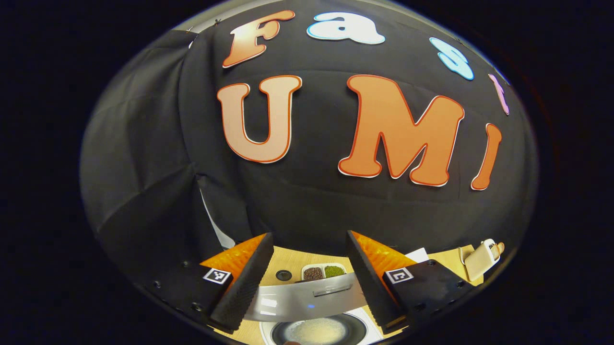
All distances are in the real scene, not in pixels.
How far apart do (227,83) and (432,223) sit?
938 millimetres

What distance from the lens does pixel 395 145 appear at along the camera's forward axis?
1.119ft

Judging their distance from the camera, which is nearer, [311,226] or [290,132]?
[290,132]

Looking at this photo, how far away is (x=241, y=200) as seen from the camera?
27.01 inches

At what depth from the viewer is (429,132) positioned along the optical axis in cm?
29.7

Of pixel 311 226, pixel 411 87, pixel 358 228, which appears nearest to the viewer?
pixel 411 87

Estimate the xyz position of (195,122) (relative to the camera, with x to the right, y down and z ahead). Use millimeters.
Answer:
(-472, -245, 487)

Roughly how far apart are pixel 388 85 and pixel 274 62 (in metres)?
0.321

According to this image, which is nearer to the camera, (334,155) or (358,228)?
(334,155)

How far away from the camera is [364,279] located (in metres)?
0.078

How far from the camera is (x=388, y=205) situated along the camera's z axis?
1.378ft

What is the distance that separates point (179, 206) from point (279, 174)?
0.501m

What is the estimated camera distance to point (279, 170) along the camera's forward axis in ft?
1.574

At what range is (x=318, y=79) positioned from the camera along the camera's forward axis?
32.2 cm

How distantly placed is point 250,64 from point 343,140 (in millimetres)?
401

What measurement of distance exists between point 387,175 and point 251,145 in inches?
16.91

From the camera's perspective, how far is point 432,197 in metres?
0.367

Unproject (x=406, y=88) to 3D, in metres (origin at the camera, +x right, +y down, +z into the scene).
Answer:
(0.253, -0.244, 0.270)

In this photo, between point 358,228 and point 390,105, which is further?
point 358,228

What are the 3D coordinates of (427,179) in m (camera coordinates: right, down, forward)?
(0.356, 0.022, 0.352)

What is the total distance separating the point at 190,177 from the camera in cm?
55.4

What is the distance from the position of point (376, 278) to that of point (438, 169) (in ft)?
1.452

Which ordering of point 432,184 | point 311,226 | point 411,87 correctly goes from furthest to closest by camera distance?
point 311,226
point 432,184
point 411,87
